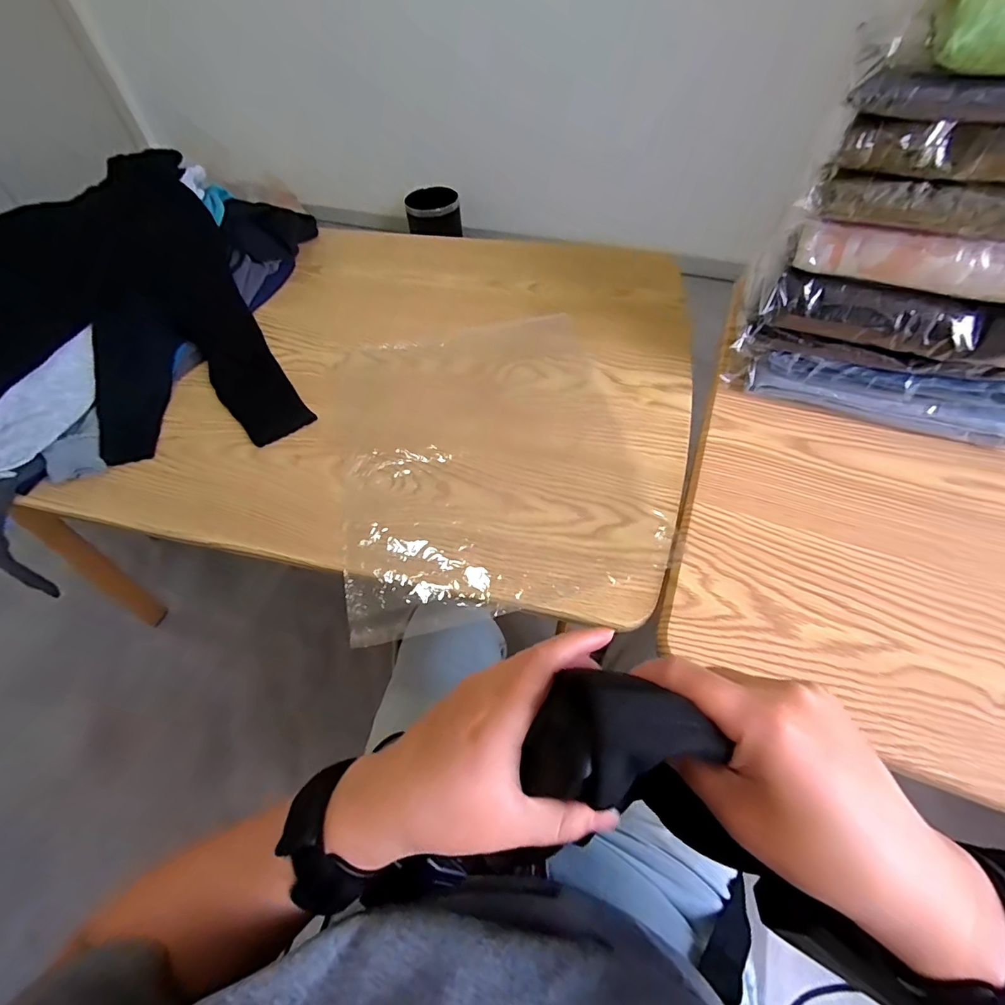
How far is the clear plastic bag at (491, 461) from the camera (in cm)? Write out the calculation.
Edges: (344, 490), (680, 490)
True size ≈ 36.0 cm
Size in the image = 680 - 344 = 336 px
Focal length ≈ 470 px
Depth = focal length × true size / size in the image = 470 × 36.0 / 336 = 50.4 cm
